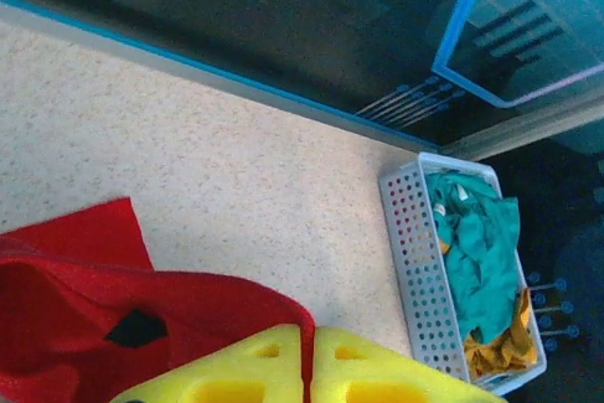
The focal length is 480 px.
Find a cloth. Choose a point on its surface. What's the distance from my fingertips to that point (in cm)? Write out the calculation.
Where the fingertips would meet: at (306, 352), depth ~ 9.3 cm
Cloth: at (478, 222), depth ~ 75.0 cm
Forward = object depth - fingertip depth = 75.0 - 9.3 = 65.7 cm
Right of the fingertips ~ 27.6 cm
Down from the fingertips ~ 3.9 cm
Distance = sqrt(forward**2 + right**2 + down**2) = sqrt(65.7**2 + 27.6**2 + 3.9**2) = 71.4 cm
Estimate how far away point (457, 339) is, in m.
0.62
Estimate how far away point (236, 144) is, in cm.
57.0
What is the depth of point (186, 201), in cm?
49.9
